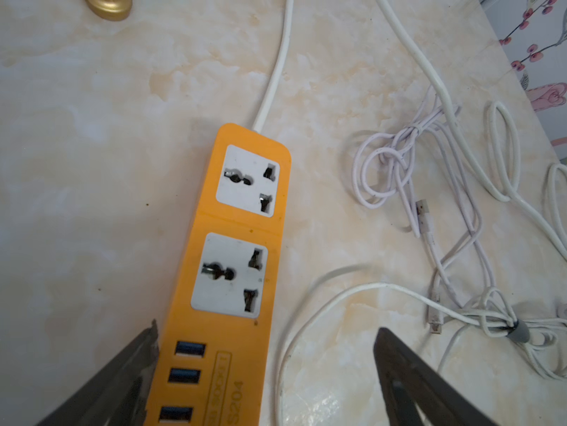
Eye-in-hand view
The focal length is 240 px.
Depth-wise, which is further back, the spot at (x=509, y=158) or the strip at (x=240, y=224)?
the spot at (x=509, y=158)
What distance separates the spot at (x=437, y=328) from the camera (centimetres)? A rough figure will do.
21 cm
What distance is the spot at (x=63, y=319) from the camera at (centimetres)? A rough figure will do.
11 cm
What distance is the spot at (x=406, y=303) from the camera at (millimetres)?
204 mm
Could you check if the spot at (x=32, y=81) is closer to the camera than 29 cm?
yes
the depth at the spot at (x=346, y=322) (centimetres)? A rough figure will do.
17 cm
